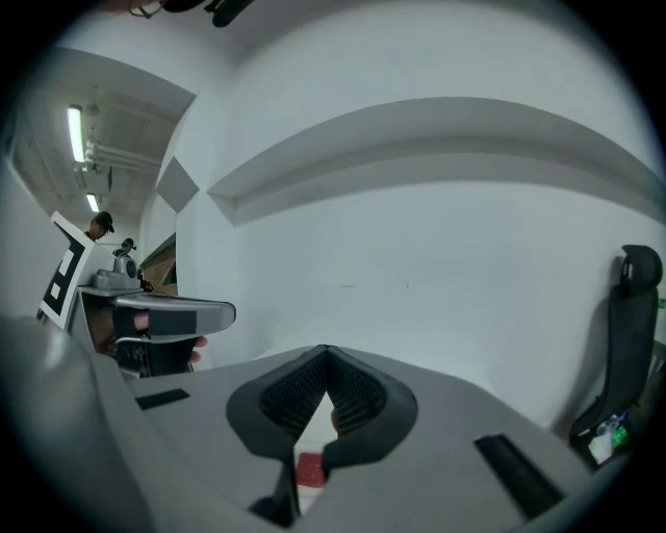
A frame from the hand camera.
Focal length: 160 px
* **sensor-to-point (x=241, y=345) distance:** 0.71 m
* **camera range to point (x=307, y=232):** 0.52 m
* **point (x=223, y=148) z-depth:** 0.51 m
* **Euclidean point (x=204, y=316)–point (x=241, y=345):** 0.79 m
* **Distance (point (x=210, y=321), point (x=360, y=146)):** 0.56 m
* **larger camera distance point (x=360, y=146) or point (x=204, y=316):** point (x=360, y=146)
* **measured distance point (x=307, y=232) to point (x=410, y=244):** 0.33 m
